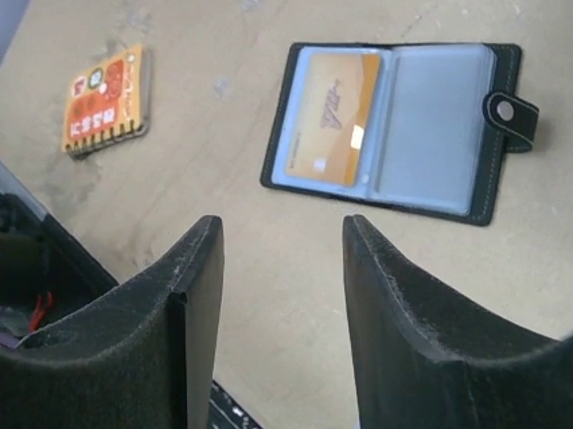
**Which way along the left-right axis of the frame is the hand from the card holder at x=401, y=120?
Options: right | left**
left

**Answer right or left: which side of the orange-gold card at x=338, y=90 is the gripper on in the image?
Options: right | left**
left

